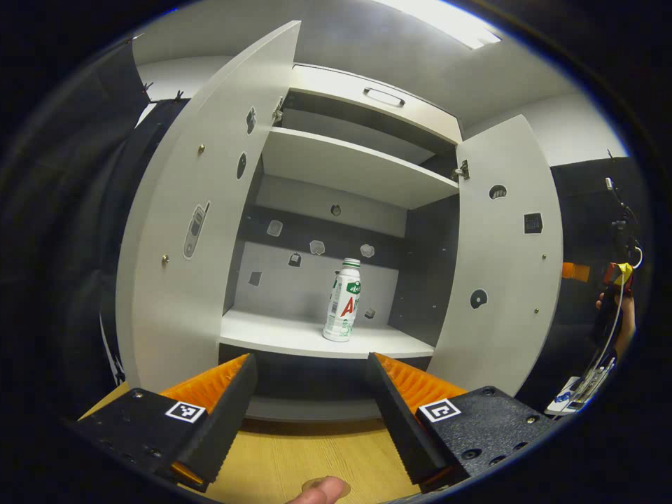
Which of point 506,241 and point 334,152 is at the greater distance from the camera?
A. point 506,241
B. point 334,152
B. point 334,152

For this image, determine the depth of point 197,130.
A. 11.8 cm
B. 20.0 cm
A. 11.8 cm

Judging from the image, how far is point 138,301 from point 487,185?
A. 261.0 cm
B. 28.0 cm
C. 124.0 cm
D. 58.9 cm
D. 58.9 cm

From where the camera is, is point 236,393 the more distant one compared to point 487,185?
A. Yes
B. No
B. No

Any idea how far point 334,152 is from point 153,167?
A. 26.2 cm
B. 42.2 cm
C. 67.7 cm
B. 42.2 cm

